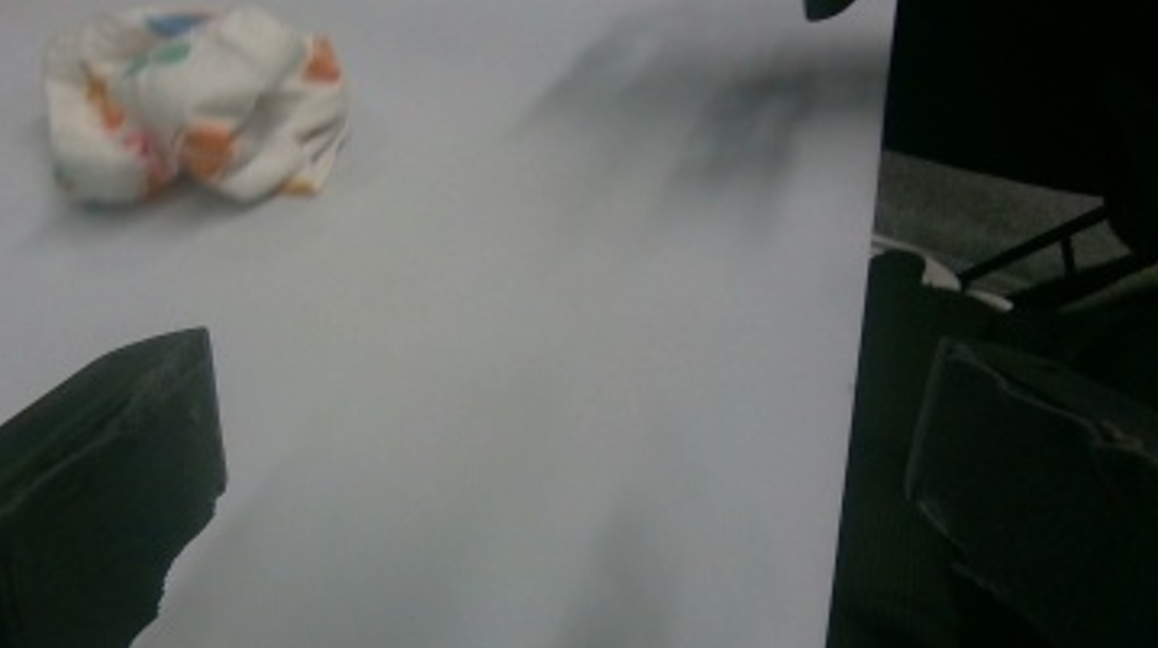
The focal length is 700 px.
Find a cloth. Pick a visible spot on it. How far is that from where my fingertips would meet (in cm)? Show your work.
Where the fingertips would meet: at (559, 379), depth ≈ 11.4 cm
Cloth: at (195, 101), depth ≈ 24.5 cm
Ahead = object depth - fingertip depth = 24.5 - 11.4 = 13.1 cm
Right of the fingertips ≈ -11.7 cm
Down from the fingertips ≈ -8.9 cm
Total distance = sqrt(ahead^2 + right^2 + down^2) = sqrt(13.1^2 + (-11.7)^2 + (-8.9)^2) = 19.7 cm
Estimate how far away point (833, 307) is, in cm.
26.2
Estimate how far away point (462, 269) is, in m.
0.261
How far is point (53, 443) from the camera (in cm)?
6.2
